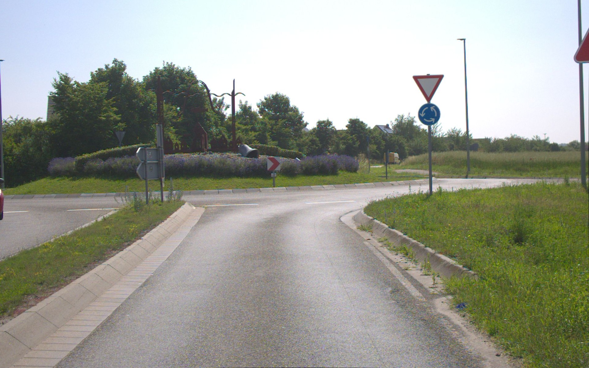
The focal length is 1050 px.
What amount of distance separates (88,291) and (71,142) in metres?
65.5

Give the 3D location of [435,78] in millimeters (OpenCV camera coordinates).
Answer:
(3824, -2727, 28216)

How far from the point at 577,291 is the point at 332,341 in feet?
6.90

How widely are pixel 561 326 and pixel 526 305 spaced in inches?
42.8

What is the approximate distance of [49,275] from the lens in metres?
10.5

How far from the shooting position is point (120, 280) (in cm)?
1150

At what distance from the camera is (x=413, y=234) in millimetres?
16827

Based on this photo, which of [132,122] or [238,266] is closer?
[238,266]

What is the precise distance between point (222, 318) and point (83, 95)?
228 ft

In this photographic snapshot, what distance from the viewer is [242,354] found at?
6877 mm

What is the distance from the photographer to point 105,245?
1438 centimetres

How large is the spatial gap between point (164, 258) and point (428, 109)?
583 inches

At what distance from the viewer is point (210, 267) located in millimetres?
13235

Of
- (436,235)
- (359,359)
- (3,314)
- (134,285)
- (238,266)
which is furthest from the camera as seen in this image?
(436,235)

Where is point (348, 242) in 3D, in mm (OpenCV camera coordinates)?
(921, 1014, 17152)

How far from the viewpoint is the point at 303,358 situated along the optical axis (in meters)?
6.84

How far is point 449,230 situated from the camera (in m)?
16.5

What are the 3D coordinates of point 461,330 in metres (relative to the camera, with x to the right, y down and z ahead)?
(1.27, 1.11, 7.86)

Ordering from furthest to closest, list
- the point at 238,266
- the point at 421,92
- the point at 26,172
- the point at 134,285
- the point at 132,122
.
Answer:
1. the point at 132,122
2. the point at 26,172
3. the point at 421,92
4. the point at 238,266
5. the point at 134,285

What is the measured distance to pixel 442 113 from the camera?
92.5 ft

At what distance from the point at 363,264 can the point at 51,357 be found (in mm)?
6928
